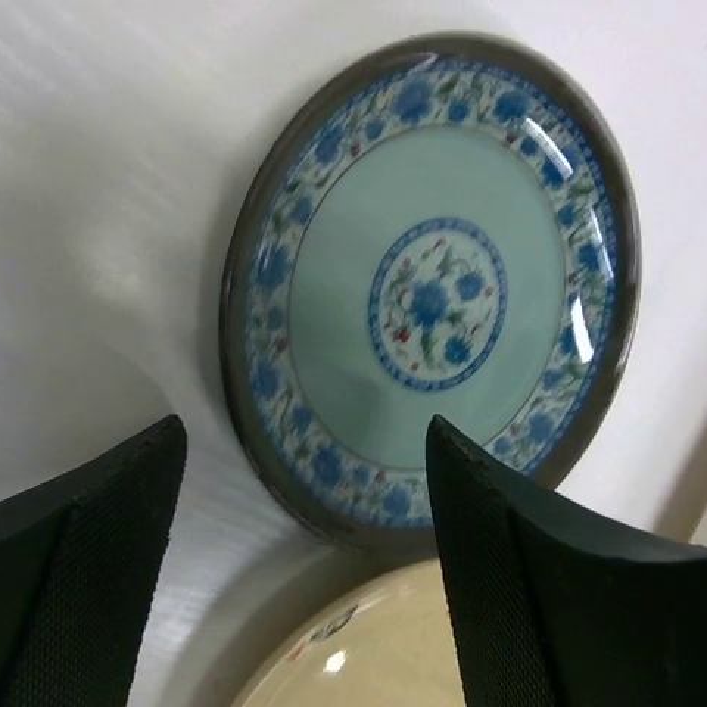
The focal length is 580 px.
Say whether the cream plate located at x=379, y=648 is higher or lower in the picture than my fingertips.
In the picture, the cream plate located at x=379, y=648 appears lower than the fingertips.
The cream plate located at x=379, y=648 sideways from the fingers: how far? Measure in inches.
Roughly 1.0 in right.
